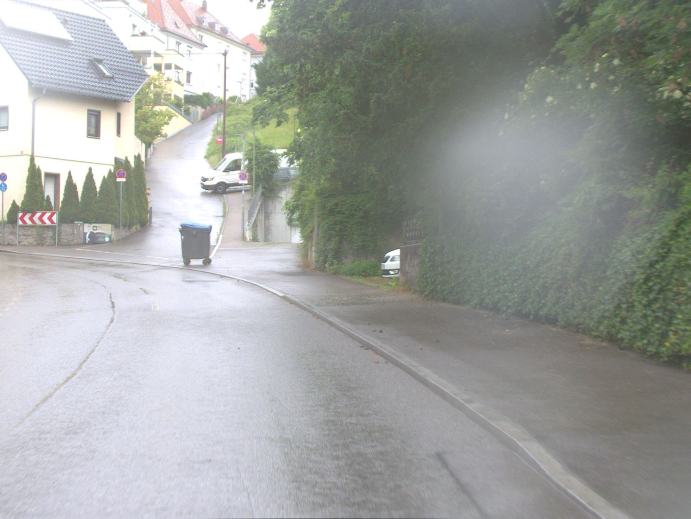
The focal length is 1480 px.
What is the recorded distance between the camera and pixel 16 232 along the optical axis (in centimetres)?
6620

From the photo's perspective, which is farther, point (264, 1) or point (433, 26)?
point (264, 1)

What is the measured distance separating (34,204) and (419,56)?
139 ft

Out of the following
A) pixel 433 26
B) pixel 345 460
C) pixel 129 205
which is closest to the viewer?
pixel 345 460

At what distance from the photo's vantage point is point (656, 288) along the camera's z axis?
15844mm

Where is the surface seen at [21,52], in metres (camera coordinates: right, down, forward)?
(-14.85, -9.40, 67.56)

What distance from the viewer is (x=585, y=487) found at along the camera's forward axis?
8932 millimetres

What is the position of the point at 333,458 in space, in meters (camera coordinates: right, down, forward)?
(-0.08, 1.36, 10.20)

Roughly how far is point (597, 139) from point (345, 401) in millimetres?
8689

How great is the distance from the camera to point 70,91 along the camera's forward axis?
68.2 metres

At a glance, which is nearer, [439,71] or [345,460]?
[345,460]

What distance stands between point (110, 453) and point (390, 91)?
1642cm

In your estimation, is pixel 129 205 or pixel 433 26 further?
pixel 129 205

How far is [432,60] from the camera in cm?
2520

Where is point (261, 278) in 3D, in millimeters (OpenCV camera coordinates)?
(-2254, 507, 39880)

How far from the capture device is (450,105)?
2479cm

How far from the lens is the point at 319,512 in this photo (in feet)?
27.0

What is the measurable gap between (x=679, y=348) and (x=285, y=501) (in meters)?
7.51

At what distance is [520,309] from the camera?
22785mm

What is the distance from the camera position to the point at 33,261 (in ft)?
214

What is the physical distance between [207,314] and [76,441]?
15207 millimetres

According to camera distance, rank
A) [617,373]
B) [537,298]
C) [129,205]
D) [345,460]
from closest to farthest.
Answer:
[345,460] < [617,373] < [537,298] < [129,205]

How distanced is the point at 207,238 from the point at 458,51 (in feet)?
80.2
